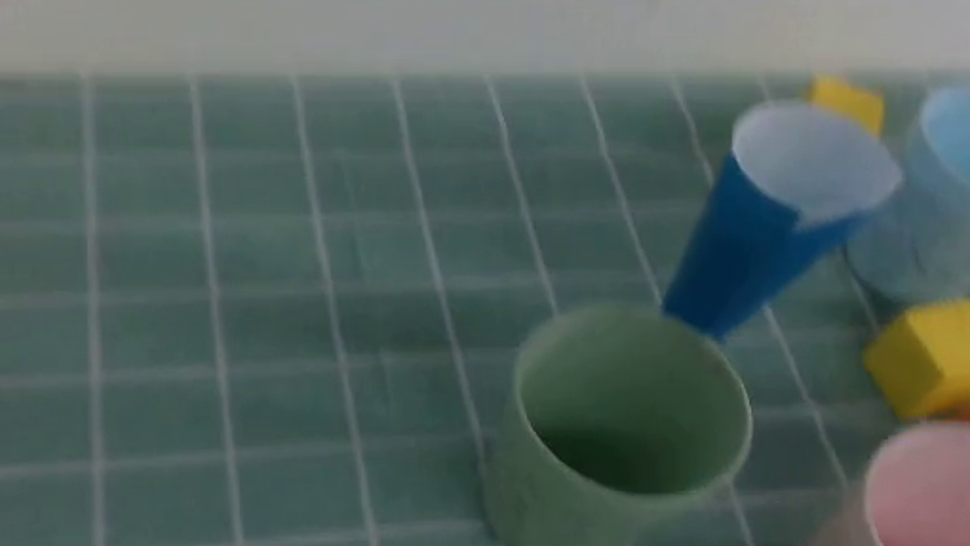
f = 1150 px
Question: Would a ruler show the green cup @ column 624, row 425 as wider than 20 centimetres?
1. Yes
2. No
Answer: 2.

